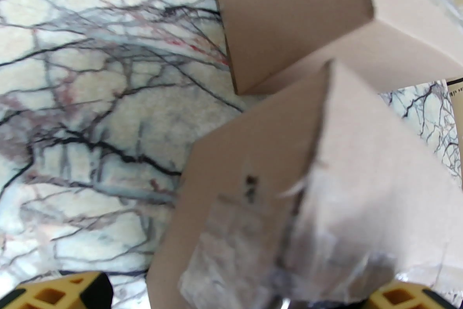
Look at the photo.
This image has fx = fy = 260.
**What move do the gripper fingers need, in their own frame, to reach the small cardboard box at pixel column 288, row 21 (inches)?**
2.0 to the right / 3.8 up / 4.4 forward

